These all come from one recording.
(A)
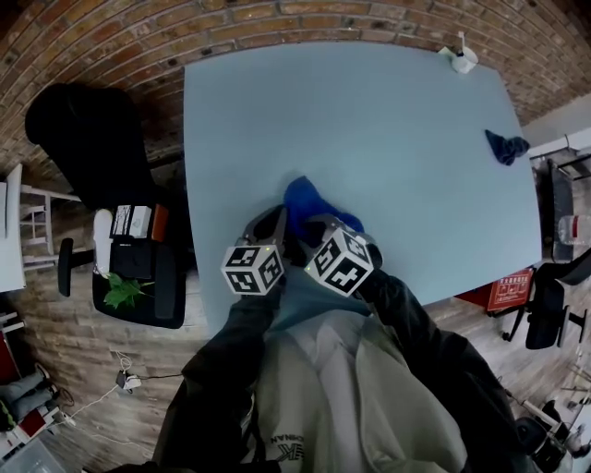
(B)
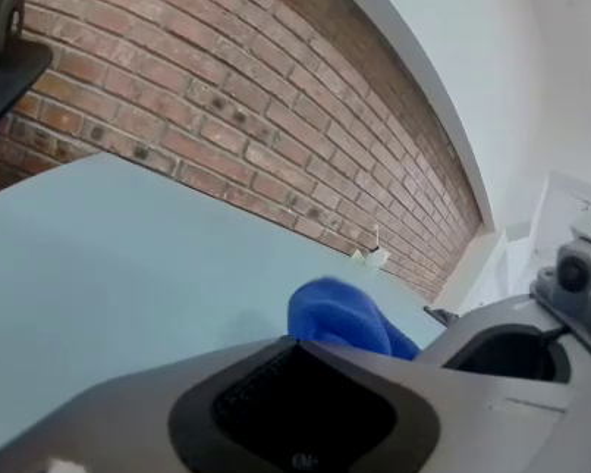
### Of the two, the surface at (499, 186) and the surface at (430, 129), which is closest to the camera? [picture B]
surface at (430, 129)

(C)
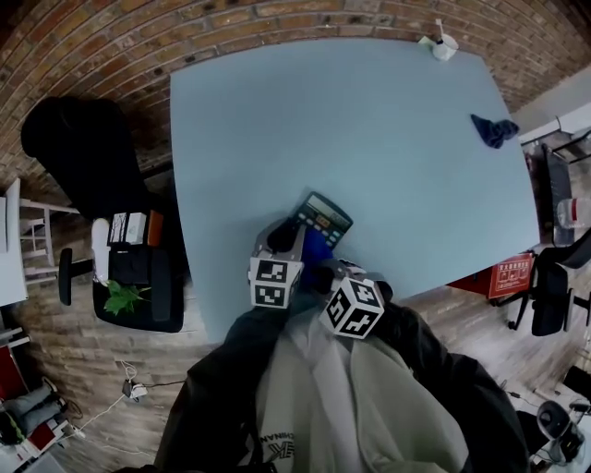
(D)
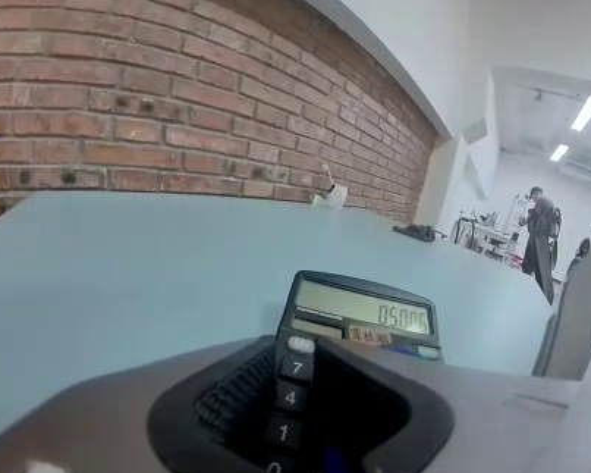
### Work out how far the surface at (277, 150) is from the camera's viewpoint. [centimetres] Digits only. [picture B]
56.7

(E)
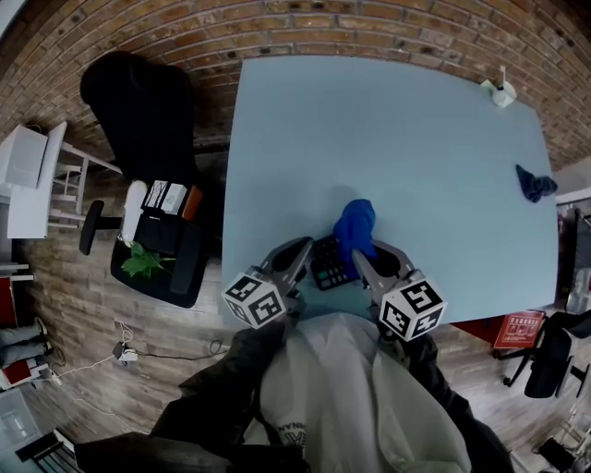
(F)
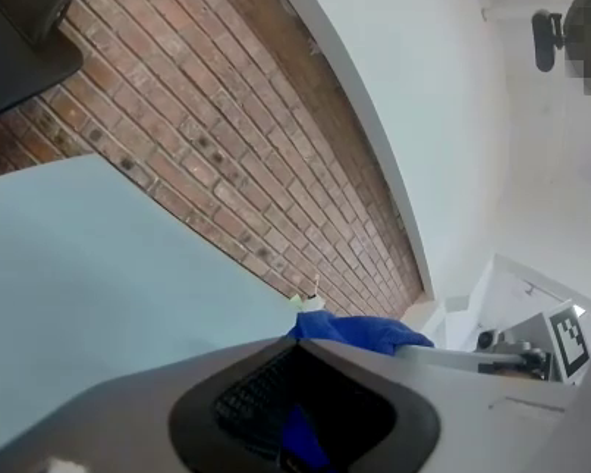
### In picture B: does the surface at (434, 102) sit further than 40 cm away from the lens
Yes.

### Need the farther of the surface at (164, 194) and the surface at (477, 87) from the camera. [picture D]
surface at (477, 87)

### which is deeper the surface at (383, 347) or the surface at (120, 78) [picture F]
surface at (120, 78)

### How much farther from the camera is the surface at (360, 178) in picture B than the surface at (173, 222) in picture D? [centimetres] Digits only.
38.0

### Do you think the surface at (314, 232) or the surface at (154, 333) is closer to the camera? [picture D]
surface at (154, 333)

